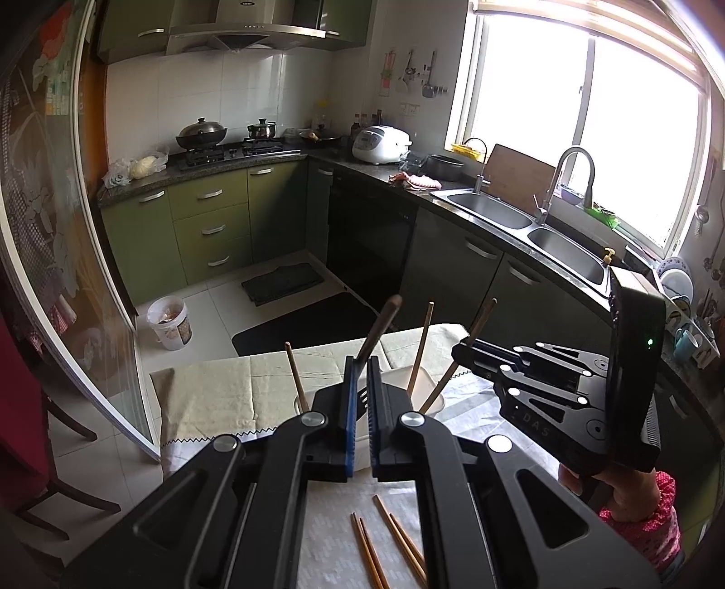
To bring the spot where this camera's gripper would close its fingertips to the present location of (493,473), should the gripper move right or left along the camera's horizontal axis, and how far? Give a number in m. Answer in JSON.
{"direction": "right", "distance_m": 0.034}

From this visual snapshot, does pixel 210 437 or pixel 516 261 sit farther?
pixel 516 261

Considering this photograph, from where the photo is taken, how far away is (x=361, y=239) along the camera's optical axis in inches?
56.23

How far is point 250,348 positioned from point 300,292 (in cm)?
52.3

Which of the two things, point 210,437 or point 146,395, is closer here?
point 210,437

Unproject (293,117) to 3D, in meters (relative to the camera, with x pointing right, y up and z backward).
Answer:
(-0.516, 1.396, -1.804)

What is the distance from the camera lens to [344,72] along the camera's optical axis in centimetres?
162.5

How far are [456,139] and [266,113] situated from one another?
1356mm

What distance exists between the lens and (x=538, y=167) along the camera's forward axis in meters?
1.059

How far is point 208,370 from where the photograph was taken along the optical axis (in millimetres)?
427

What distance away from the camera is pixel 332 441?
75 millimetres

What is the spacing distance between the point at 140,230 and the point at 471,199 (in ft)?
5.630

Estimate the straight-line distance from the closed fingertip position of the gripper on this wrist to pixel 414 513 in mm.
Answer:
309

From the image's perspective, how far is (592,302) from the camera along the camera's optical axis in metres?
0.628

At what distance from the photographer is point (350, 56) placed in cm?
151.8

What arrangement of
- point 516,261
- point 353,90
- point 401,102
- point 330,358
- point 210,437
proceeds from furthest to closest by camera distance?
point 353,90 > point 401,102 > point 516,261 > point 330,358 > point 210,437

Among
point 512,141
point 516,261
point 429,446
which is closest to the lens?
point 429,446

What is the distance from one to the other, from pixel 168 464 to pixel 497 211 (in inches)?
56.84

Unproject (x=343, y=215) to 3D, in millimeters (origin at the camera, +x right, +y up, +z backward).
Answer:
(-90, 445, -1478)

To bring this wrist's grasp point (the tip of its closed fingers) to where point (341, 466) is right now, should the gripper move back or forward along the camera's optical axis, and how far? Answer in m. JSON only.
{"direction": "back", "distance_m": 0.063}

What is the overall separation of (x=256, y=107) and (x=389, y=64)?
989 millimetres

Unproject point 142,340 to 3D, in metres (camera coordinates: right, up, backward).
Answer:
(-1.257, -0.249, -1.240)

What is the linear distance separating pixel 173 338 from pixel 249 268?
76.4 cm

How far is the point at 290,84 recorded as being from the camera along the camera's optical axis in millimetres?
1605

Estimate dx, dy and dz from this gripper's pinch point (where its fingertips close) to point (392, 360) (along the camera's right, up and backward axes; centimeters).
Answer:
(6.0, -8.1, -36.9)

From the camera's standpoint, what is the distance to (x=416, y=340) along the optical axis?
545mm

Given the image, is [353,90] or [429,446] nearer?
[429,446]
